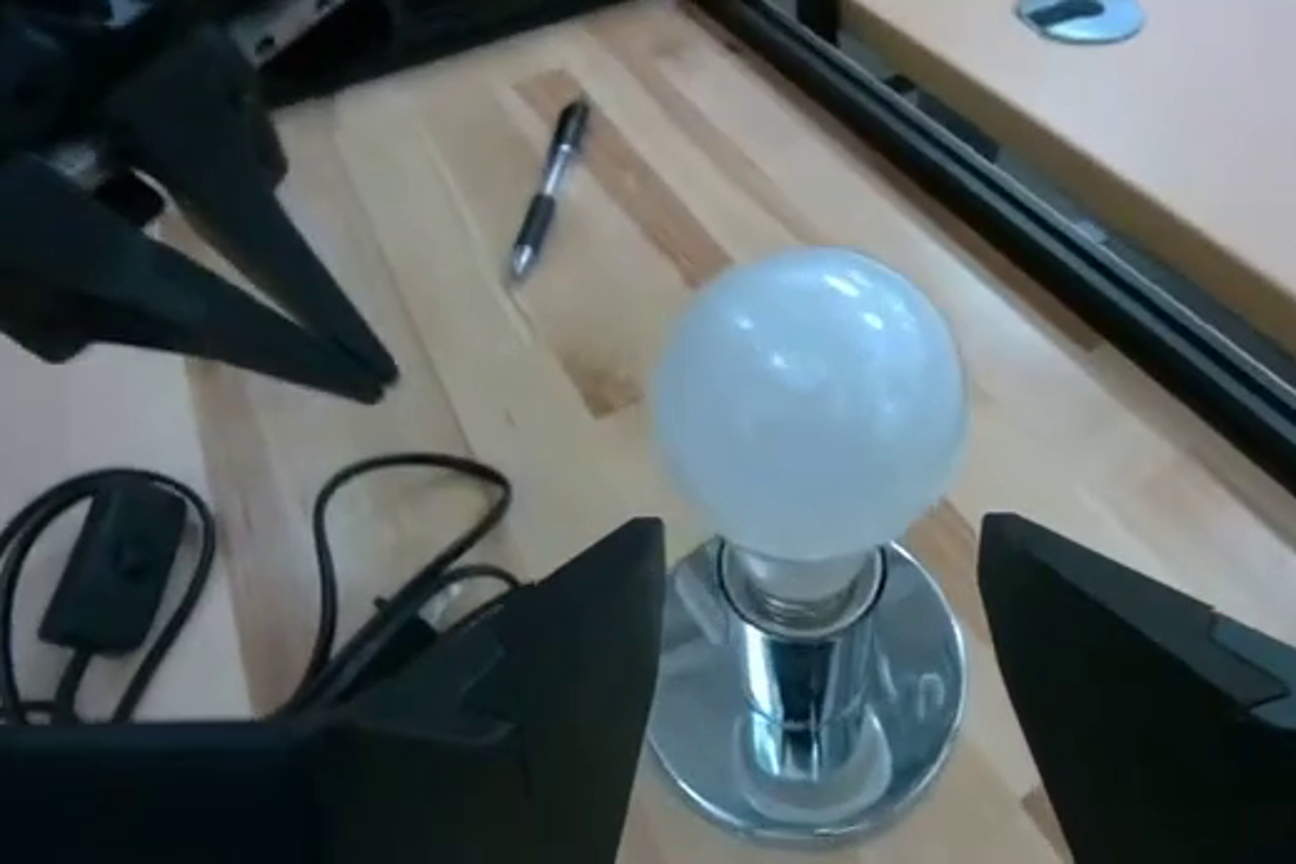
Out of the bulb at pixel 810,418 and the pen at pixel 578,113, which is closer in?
bulb
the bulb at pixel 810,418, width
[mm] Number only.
52
